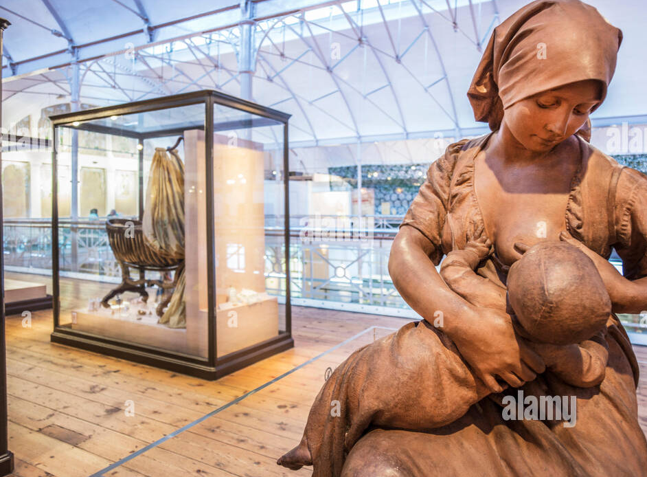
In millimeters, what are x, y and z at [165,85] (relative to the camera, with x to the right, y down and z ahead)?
(-4001, -3849, 11729)

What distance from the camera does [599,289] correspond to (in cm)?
64

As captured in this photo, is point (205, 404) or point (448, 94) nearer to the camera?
point (205, 404)

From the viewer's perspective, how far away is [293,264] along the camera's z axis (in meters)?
6.37

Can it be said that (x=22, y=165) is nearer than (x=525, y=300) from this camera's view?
No

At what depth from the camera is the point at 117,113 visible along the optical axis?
409cm

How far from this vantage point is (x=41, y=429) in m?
2.69

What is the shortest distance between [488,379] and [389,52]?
9.83m

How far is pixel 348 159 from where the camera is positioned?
12332mm

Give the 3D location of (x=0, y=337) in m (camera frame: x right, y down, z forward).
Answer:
(-1.63, 0.50, 2.29)

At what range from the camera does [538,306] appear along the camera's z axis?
634 mm

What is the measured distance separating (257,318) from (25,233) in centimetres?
425

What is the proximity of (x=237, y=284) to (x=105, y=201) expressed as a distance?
182 cm

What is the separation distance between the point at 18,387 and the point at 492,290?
3814 mm

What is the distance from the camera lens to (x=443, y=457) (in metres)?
0.78

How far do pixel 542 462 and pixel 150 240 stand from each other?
3.91 m

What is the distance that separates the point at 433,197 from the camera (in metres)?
1.04

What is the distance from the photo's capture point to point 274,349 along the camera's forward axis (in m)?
4.05

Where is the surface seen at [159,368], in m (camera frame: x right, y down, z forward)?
(-1.39, 1.10, 3.79)

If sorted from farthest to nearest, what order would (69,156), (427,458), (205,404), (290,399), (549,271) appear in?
(69,156)
(205,404)
(290,399)
(427,458)
(549,271)

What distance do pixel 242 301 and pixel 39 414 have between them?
5.29 ft

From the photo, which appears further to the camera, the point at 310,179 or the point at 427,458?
the point at 310,179

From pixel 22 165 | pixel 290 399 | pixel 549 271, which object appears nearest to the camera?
pixel 549 271
